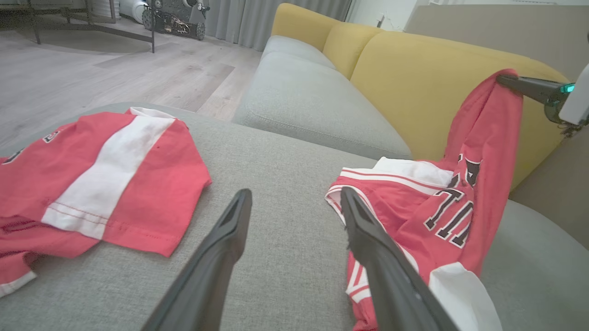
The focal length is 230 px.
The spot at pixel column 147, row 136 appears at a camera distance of 23 centimetres.
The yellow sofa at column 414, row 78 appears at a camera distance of 85 centimetres.
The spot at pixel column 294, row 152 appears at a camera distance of 39 centimetres.
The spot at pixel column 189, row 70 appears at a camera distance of 174 centimetres.
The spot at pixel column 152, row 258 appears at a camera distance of 18 centimetres.
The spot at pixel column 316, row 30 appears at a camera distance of 246 centimetres.
